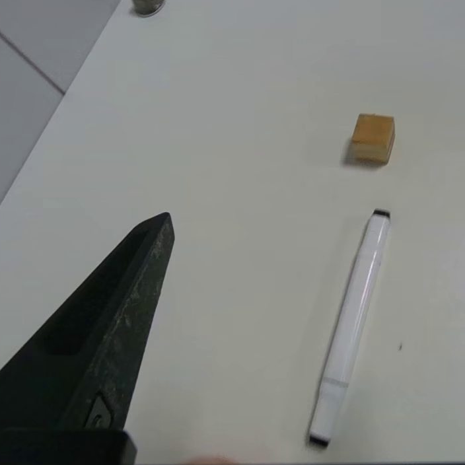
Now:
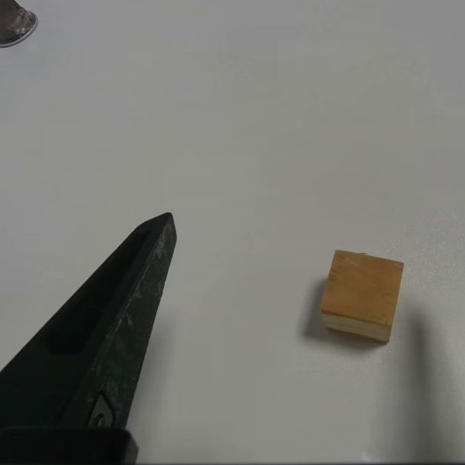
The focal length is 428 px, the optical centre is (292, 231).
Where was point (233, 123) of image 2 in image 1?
[302, 51]
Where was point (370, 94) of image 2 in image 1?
[387, 29]
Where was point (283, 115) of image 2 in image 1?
[333, 45]
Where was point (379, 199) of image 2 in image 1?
[390, 91]
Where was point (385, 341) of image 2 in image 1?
[389, 160]
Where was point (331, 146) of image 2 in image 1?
[362, 62]
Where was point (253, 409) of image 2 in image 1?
[320, 196]
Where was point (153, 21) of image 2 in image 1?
out of view
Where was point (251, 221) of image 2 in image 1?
[315, 106]
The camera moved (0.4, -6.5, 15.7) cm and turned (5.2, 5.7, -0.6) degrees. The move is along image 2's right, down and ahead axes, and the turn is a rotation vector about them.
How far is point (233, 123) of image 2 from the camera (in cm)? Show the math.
In image 1: (302, 51)
Lens distortion: small
With the camera's turn undone = (302, 51) rotated by (-5.2, -5.7, 0.6) degrees = (261, 95)
Disparity in x = 261 - 233 = 28 px
Pixels from centre = 261 - 292 = -31 px
Depth = (focal length * move right - pixels from centre * move ahead) / disparity = (428 * 0.4 - (-31) * 15.7) / 28 = (171.2 - (-486.7)) / 28 = 657.9 / 28 = 23.5 cm
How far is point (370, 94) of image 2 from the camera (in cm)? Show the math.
In image 1: (387, 29)
Lens distortion: small
With the camera's turn undone = (387, 29) rotated by (-5.2, -5.7, 0.6) degrees = (342, 78)
Disparity in x = 342 - 370 = -28 px
Pixels from centre = 342 - 292 = 50 px
Depth = (focal length * move right - pixels from centre * move ahead) / disparity = (428 * 0.4 - 50 * 15.7) / (-28) = (171.2 - 785) / (-28) = -613.8 / (-28) = 21.9 cm
